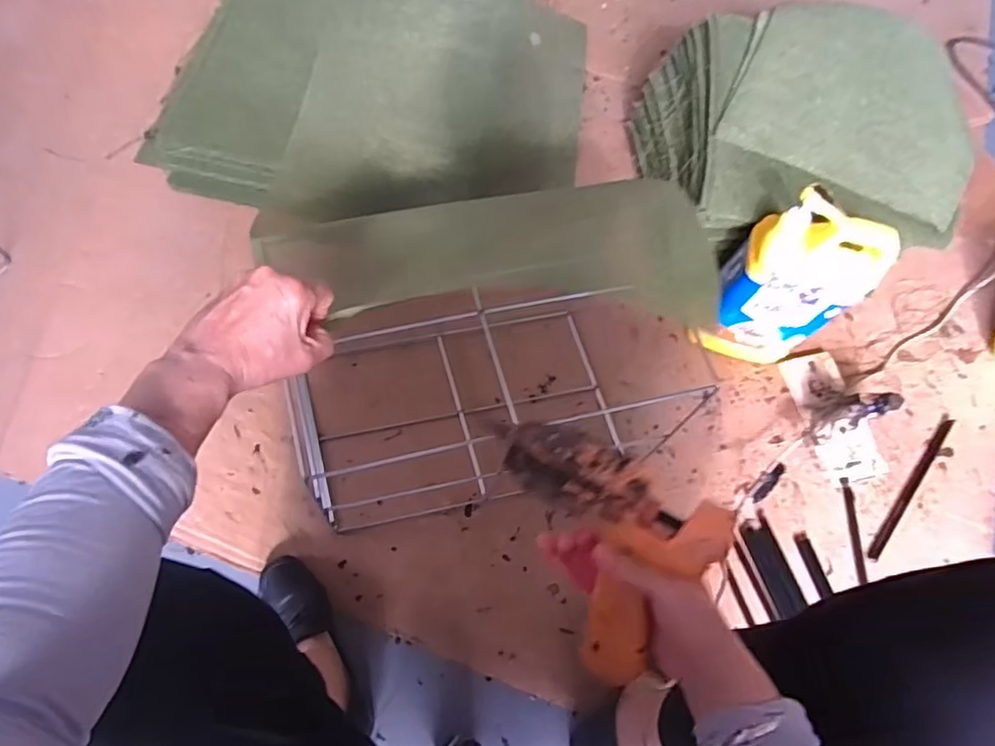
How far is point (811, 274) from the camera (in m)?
0.75
